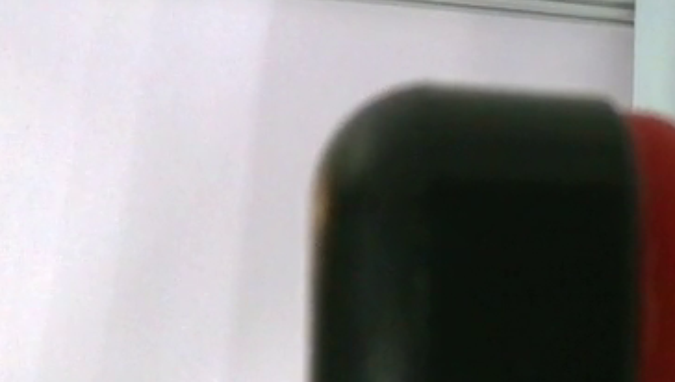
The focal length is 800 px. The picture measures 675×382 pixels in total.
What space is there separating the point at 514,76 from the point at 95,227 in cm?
52.5

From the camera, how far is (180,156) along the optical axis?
39.29 inches

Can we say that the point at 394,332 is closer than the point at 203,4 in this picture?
Yes

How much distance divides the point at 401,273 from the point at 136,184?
97.4 cm

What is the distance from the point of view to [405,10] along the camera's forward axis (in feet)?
3.370

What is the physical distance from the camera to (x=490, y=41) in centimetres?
100.5

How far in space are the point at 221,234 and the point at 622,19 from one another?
553 mm

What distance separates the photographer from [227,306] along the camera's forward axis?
0.940m

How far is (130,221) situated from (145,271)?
6.2 centimetres

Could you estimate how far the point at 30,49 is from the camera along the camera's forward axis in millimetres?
1051

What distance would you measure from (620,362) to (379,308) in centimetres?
1.4

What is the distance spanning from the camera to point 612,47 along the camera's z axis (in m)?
0.986

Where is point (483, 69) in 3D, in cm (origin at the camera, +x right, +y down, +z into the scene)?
(18.2, -15.0, 99.4)

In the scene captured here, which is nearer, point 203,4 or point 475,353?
point 475,353

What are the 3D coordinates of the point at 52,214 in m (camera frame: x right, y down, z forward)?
(-0.318, 0.030, 0.992)

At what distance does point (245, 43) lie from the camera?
40.60 inches

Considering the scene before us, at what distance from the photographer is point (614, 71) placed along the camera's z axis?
97.5 cm

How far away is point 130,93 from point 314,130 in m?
0.220

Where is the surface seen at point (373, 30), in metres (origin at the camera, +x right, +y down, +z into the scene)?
(0.050, -0.197, 1.023)

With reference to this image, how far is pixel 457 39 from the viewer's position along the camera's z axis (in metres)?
1.009

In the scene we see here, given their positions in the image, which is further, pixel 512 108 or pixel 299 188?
pixel 299 188
